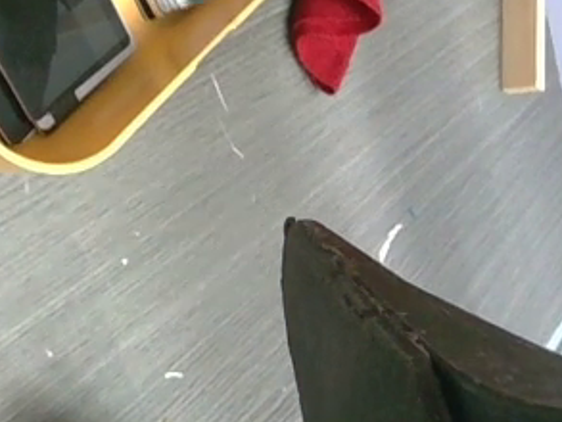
Input: For point column 204, row 152 and point column 56, row 137, which is farther from the camera?
Output: point column 204, row 152
Input: For point column 541, row 181 and point column 125, row 267, which is farther from the camera?
Output: point column 541, row 181
Input: For point column 298, row 116 and point column 208, row 275, which is farther from the camera?
Output: point column 298, row 116
